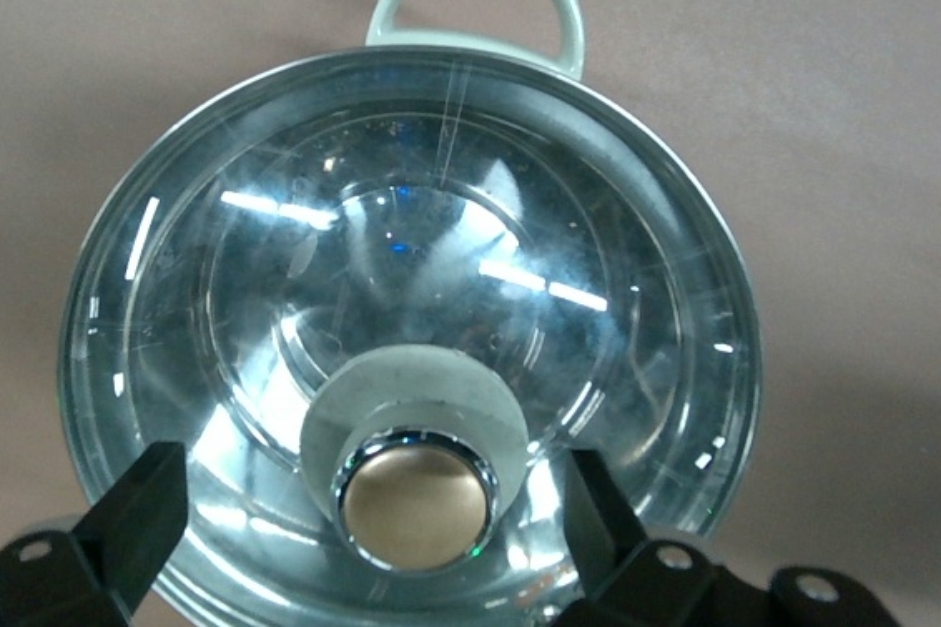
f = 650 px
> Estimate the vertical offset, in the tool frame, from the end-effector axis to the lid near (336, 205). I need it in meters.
0.067 m up
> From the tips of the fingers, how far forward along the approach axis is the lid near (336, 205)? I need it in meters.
0.103 m
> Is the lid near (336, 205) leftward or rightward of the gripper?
left
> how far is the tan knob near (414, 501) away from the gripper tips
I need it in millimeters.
13 mm
